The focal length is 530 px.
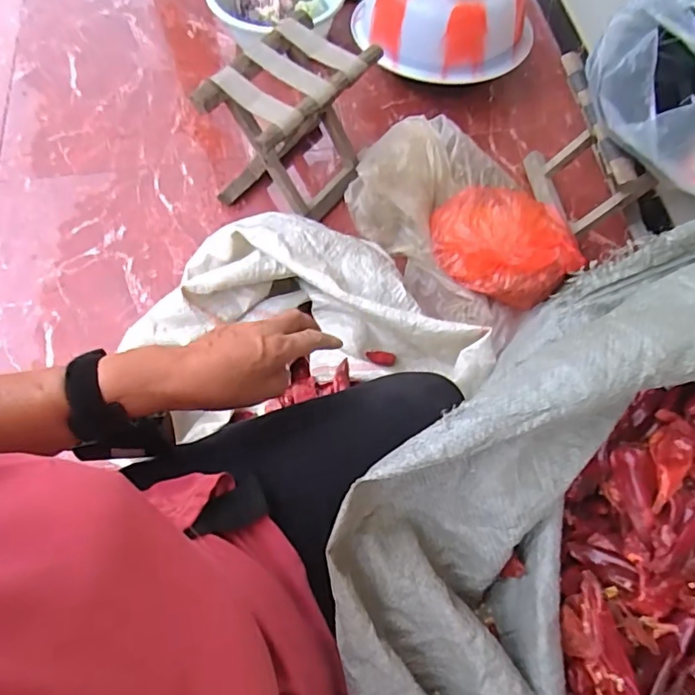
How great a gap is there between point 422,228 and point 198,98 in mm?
489

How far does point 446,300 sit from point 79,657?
95.4 centimetres

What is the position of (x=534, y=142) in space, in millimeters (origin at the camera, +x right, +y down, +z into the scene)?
(449, -492, 1227)

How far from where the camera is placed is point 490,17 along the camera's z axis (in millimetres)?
1208

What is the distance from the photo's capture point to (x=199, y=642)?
0.254 metres

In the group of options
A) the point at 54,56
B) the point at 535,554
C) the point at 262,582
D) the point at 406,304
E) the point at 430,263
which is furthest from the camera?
the point at 54,56

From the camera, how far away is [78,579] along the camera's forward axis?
218mm

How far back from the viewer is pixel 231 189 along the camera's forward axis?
115.7cm

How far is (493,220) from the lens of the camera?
1051 millimetres

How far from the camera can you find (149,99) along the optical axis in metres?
1.271

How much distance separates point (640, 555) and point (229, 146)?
1161 millimetres

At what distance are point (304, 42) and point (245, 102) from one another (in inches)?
7.34

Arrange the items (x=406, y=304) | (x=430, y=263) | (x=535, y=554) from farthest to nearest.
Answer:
(x=430, y=263)
(x=406, y=304)
(x=535, y=554)

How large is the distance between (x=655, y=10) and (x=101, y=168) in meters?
1.107

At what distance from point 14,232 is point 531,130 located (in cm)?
117.3

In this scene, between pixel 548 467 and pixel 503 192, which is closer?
pixel 548 467

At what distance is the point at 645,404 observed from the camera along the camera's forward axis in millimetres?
410

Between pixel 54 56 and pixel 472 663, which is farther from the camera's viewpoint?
pixel 54 56

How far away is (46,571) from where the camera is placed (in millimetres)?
208

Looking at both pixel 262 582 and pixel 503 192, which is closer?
pixel 262 582

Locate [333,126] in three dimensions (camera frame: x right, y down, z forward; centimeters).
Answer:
(-3.0, -50.0, 118.3)

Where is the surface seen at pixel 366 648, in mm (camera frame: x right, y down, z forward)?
(13, 195, 344)

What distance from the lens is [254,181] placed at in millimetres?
1158
